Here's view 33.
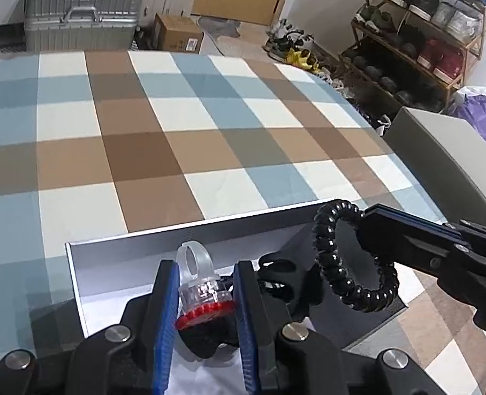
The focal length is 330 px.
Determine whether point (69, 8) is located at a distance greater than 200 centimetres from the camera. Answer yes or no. No
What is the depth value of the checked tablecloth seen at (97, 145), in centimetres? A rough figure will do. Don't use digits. Twenty-eight centimetres
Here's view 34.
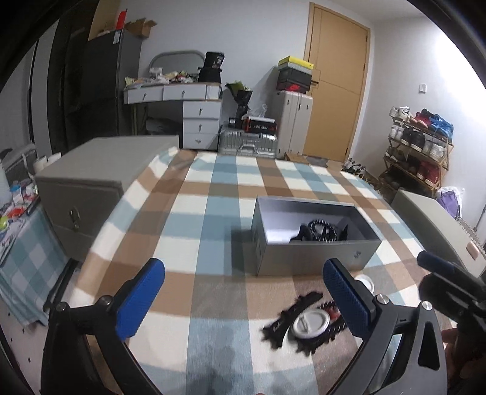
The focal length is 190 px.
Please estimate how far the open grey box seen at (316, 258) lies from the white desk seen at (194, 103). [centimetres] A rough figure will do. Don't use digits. One hundred sixty-three centimetres
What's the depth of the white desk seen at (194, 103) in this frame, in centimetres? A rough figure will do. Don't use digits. One hundred forty-two centimetres
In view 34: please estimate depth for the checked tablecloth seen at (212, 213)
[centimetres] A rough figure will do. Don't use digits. Thirty-three centimetres
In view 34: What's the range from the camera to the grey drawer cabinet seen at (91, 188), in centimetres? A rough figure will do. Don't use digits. Thirty centimetres
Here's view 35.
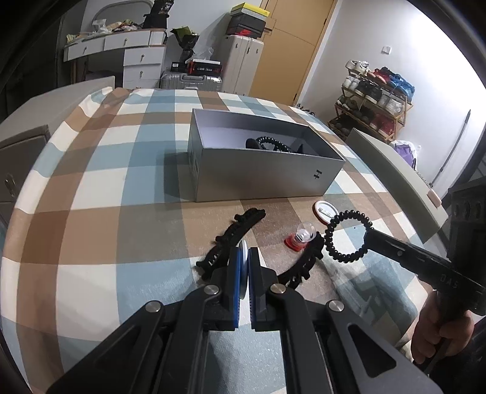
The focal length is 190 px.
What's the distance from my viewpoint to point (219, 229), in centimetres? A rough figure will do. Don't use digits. Seventeen centimetres
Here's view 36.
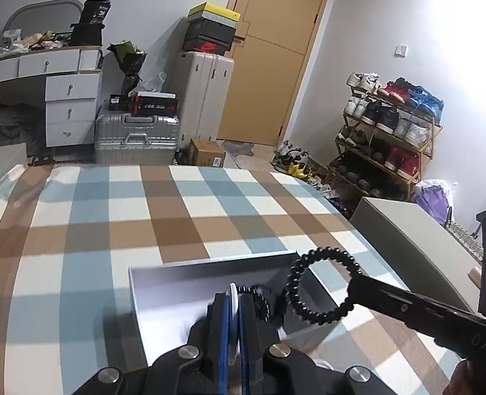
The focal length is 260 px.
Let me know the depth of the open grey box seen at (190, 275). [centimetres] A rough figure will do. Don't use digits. Twenty-three centimetres
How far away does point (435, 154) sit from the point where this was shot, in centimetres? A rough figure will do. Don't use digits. One hundred twenty-eight centimetres
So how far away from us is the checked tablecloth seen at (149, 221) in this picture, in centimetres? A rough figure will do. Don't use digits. Thirty-six centimetres
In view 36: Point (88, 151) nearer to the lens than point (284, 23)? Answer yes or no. Yes
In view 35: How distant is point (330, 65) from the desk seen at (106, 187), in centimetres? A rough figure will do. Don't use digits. Two hundred fifty-seven centimetres
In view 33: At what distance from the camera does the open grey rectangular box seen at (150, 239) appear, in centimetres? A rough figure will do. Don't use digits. Seventeen centimetres
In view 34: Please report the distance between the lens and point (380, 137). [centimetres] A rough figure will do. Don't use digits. One hundred sixty-eight centimetres
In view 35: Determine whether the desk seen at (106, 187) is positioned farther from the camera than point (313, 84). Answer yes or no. No
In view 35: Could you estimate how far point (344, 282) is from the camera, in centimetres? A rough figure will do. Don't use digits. Sixteen centimetres
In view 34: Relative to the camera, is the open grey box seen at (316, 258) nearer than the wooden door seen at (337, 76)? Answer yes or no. Yes
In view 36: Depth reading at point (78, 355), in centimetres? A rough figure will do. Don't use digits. Sixteen centimetres
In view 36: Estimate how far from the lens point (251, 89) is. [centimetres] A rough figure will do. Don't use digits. Two hundred twenty centimetres
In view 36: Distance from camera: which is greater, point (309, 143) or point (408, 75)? Point (309, 143)
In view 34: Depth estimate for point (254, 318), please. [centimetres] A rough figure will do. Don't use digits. Eighteen centimetres
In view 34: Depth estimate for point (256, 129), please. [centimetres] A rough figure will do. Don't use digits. One hundred thirty-nine centimetres
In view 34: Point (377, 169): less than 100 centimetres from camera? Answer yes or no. No
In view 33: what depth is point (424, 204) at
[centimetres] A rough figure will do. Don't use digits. Forty-one centimetres
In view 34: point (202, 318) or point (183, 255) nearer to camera Point (202, 318)
